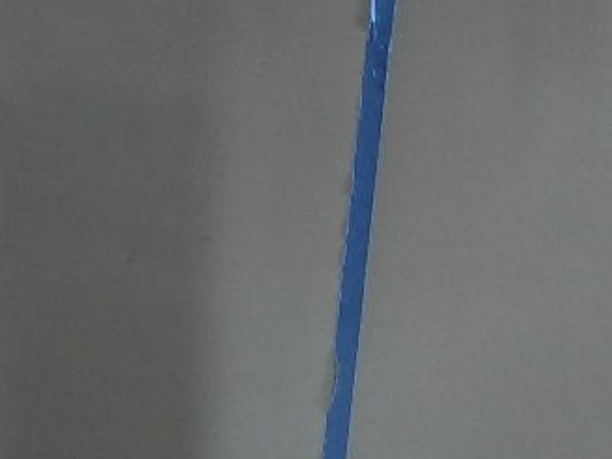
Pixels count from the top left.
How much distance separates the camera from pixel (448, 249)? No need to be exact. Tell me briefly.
The range from the camera to pixel (448, 249) is 0.36 meters.

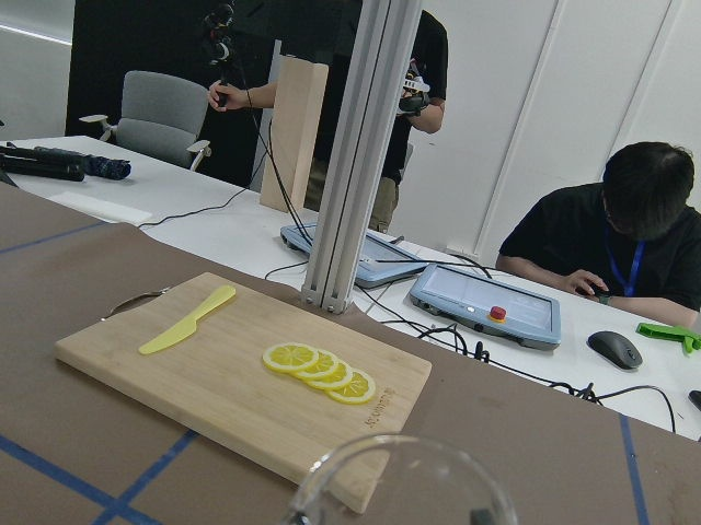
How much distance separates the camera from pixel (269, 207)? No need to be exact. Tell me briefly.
The range from the camera to pixel (269, 207) is 1.40 meters.

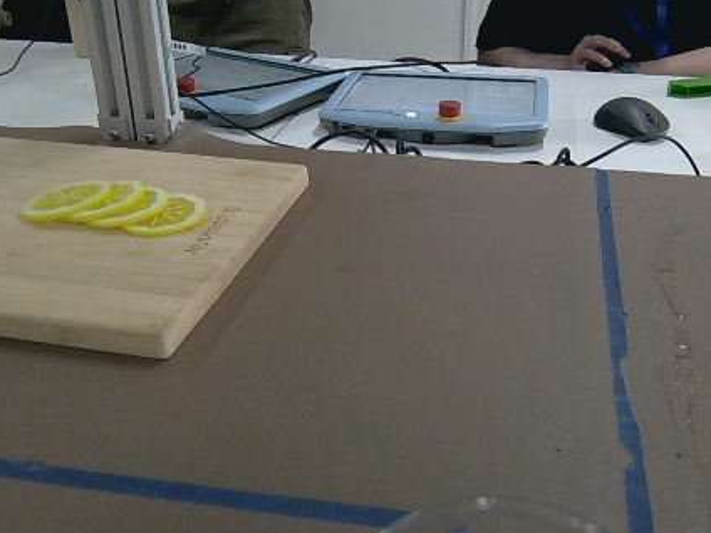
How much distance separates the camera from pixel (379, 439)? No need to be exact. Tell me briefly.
The range from the camera to pixel (379, 439) is 0.37 meters.

